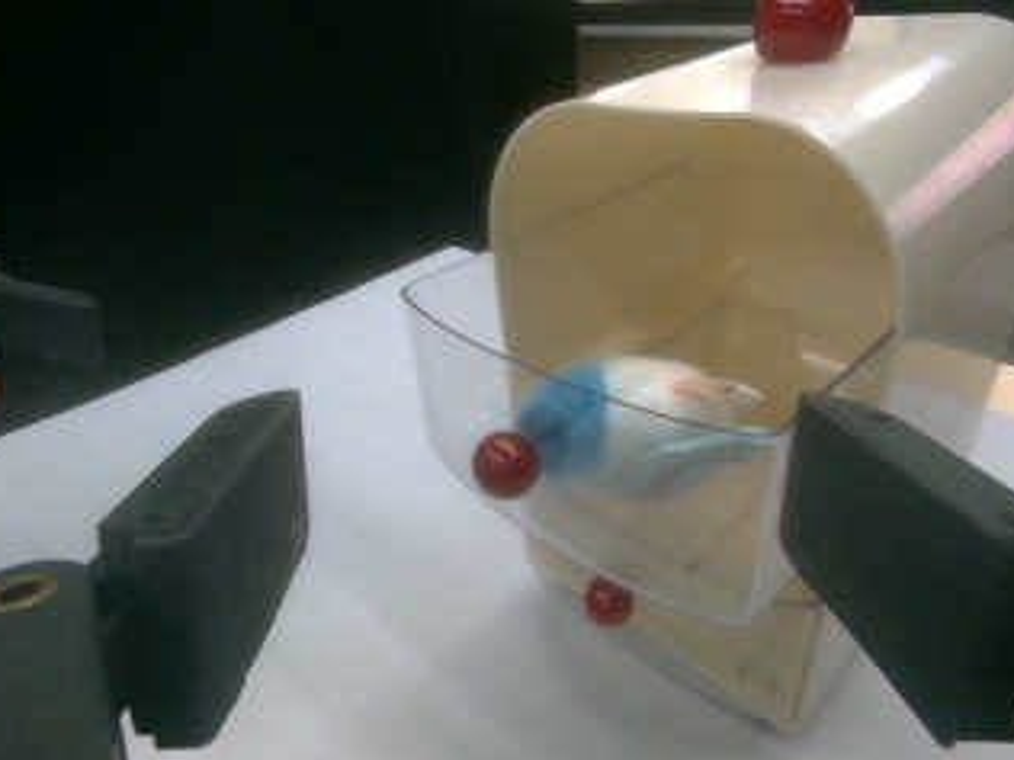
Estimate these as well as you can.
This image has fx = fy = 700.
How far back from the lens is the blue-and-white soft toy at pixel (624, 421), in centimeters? Approximately 15.2 cm
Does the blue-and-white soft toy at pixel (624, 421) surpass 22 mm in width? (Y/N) Y
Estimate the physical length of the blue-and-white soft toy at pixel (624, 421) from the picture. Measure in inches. Approximately 2.2 in
